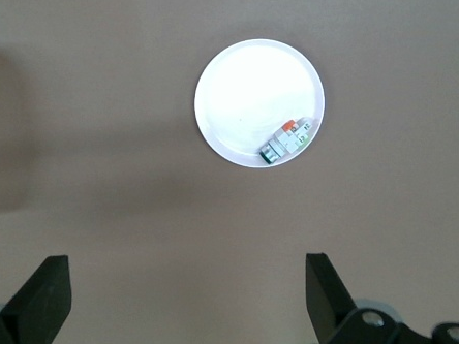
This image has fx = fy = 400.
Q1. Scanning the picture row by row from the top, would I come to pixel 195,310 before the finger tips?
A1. No.

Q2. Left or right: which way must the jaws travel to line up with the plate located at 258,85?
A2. For the plate located at 258,85, it's right.

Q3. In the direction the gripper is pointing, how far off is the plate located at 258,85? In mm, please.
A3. That'd be 423 mm.

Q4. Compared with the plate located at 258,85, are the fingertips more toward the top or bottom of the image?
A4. The fingertips are nearer the bottom of the image than the plate located at 258,85.

